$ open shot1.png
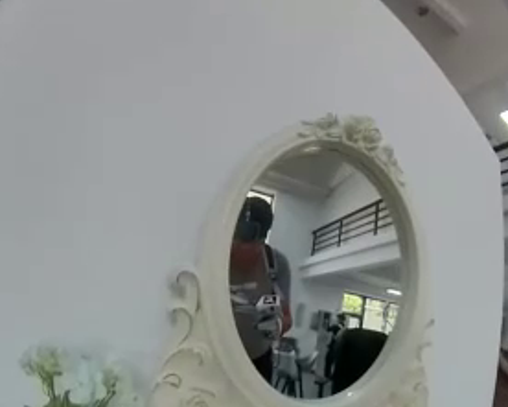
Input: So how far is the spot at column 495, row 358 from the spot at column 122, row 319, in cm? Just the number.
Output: 137.8
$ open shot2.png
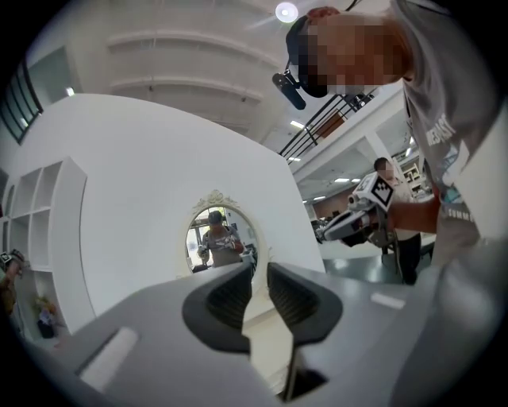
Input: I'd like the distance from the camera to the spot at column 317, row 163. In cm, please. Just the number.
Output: 306.9
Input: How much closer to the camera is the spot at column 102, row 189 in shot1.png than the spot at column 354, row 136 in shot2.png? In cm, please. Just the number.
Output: 152.2
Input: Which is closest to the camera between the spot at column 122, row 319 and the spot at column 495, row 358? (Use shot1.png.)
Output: spot at column 122, row 319
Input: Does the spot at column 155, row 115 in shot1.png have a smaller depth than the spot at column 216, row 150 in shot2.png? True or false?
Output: true
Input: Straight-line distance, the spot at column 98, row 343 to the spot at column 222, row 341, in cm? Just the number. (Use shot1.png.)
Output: 20.7
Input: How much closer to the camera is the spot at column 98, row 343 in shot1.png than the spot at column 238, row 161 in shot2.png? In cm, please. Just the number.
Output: 64.2
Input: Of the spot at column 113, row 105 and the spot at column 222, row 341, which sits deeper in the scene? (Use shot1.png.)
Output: spot at column 113, row 105
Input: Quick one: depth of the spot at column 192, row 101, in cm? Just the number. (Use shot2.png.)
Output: 355.0
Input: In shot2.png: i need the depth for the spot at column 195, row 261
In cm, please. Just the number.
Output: 63.7
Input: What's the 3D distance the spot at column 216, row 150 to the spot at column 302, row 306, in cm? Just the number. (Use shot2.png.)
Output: 111.0
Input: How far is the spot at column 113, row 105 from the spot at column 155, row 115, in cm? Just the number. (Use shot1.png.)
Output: 8.6
